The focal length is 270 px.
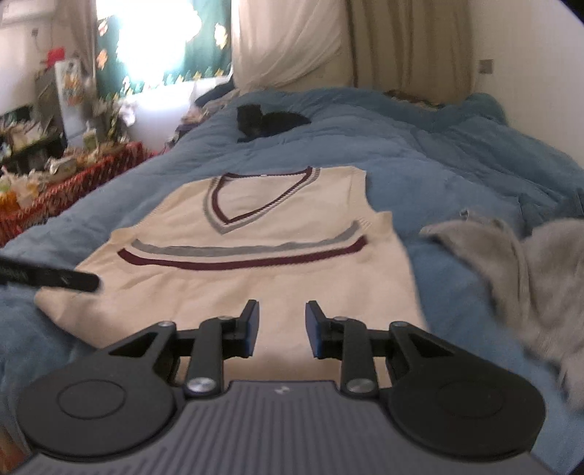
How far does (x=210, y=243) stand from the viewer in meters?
0.330

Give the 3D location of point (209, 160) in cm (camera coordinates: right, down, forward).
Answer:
(-22.7, -23.7, 75.6)

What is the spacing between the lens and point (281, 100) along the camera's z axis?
1.355 metres

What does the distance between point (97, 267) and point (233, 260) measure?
21.9 cm

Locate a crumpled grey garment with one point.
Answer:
(518,263)

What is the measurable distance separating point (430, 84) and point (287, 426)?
1.898m

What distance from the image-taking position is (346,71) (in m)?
1.433

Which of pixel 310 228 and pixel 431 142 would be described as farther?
pixel 431 142

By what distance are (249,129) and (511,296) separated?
1.099 m

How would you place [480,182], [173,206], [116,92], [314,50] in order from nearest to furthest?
[173,206] < [480,182] < [314,50] < [116,92]

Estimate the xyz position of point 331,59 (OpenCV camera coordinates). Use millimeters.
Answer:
(301, -1171, 1442)

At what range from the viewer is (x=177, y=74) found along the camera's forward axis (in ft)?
5.842

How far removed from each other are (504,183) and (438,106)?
105.9 centimetres

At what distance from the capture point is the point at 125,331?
0.698ft

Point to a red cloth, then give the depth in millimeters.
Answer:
(63, 186), 985 millimeters

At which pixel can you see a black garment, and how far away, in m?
[266,121], 1.099 m

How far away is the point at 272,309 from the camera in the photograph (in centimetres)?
21.5

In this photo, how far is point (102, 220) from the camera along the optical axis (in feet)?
1.435

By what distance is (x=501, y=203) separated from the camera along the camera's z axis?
0.346 meters
